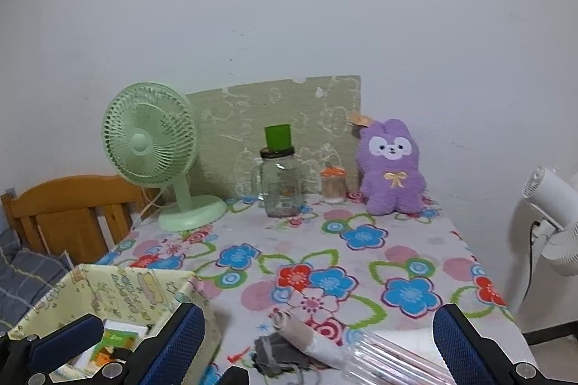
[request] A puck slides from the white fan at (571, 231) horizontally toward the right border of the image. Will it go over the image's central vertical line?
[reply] No.
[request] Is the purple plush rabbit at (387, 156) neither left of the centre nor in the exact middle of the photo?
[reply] Yes.
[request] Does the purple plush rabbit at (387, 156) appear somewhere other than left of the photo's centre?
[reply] Yes.
